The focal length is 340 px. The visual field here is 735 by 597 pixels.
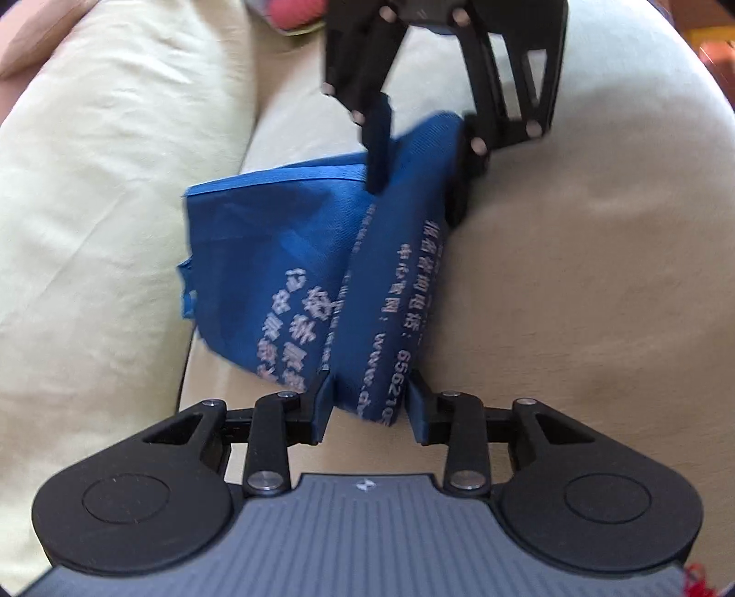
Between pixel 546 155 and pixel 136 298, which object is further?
pixel 136 298

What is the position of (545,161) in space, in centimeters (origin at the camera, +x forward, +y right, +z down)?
(14.7, 8.9, -7.1)

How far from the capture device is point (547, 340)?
0.426 feet

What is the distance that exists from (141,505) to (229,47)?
640 millimetres

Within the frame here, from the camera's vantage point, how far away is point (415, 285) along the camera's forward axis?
0.473 ft

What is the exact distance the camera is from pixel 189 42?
36.9cm

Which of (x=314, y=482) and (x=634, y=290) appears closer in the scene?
(x=314, y=482)

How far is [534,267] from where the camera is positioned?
141mm

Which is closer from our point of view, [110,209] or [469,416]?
[469,416]

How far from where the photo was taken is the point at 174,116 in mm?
376

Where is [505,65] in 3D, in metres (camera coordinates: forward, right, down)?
(0.173, 0.090, -0.157)

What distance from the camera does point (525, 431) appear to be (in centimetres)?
7.7

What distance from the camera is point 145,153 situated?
13.80 inches

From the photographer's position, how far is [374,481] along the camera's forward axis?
0.063 metres

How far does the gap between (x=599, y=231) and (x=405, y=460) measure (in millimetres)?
144

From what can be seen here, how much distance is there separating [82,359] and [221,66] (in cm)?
47.8

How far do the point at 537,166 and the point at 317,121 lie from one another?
0.261m
